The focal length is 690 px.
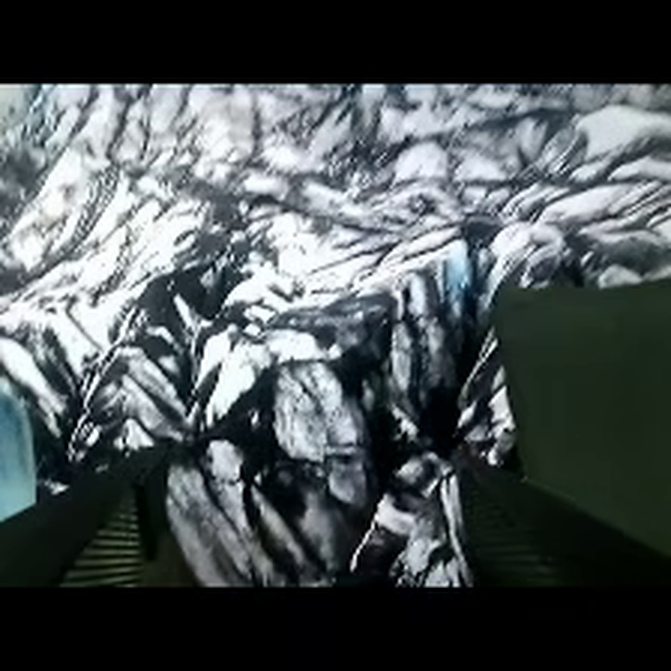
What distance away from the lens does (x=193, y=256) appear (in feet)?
1.855

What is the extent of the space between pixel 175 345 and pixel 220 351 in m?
0.036

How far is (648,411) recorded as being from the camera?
1.785ft

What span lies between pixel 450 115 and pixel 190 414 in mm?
336

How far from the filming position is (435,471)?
546mm

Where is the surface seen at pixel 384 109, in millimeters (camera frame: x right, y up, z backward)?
(77, 225, -592)

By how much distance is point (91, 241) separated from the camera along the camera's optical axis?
0.564 metres

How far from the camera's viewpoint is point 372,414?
1.811 ft

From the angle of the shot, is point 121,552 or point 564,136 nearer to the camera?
point 121,552

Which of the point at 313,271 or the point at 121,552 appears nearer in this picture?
the point at 121,552

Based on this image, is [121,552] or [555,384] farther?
[555,384]

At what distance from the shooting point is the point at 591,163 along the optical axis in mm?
591

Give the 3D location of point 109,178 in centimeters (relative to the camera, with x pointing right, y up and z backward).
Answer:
(-15.4, 16.0, -57.3)

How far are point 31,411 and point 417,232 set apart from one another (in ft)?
1.129

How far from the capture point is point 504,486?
13.9 centimetres

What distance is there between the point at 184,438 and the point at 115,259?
15.7 cm

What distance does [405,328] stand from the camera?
56.3cm

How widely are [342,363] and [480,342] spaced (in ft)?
0.372

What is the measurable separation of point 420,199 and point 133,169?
0.791 ft

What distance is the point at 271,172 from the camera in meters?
0.580

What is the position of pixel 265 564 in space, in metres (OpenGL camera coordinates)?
(-0.023, -0.149, -0.534)
